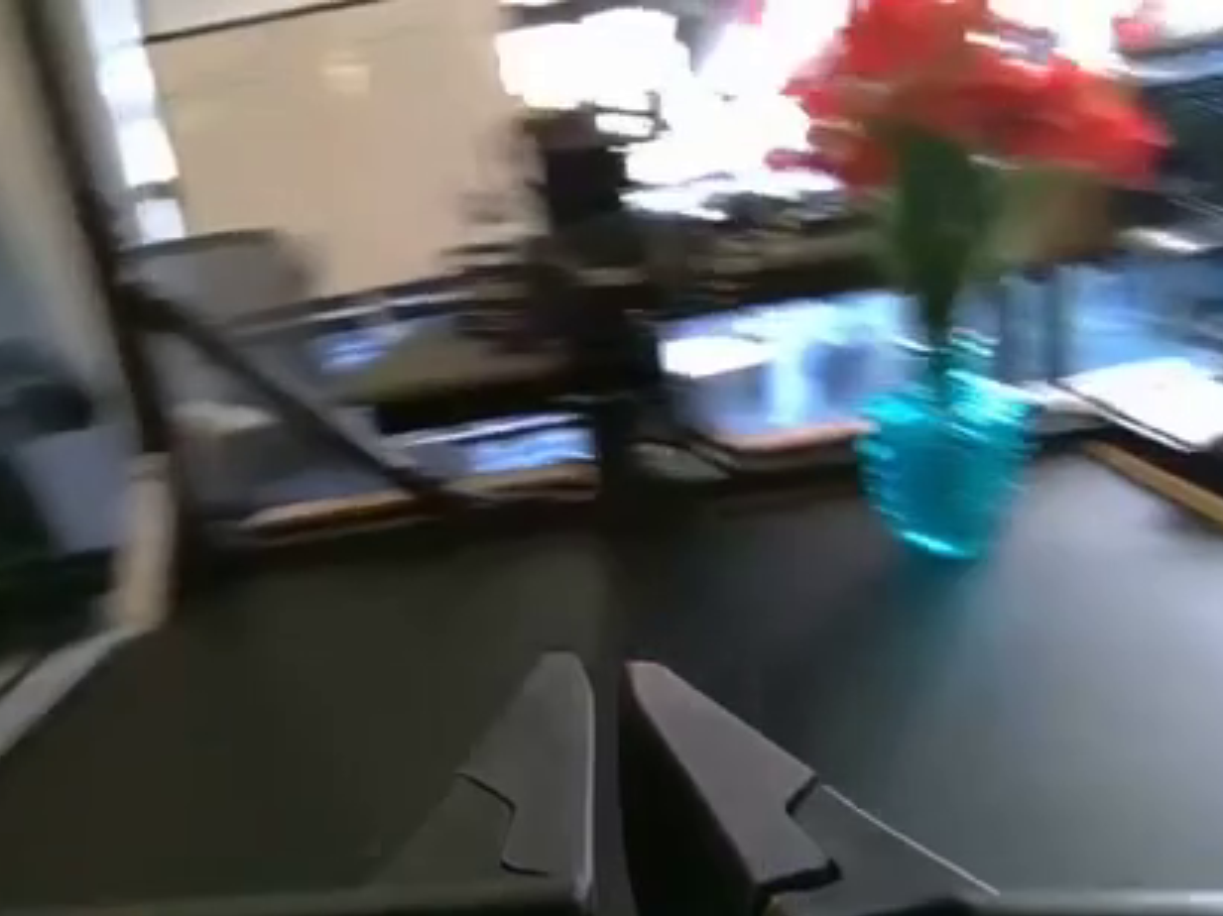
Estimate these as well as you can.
Can I get the width of the blue vase? Answer in mm. Tell me briefly.
Answer:
Around 110 millimeters across.
What distance separates the blue vase from the camera? Answer in mm. Tell me briefly.
Answer:
576 millimeters.
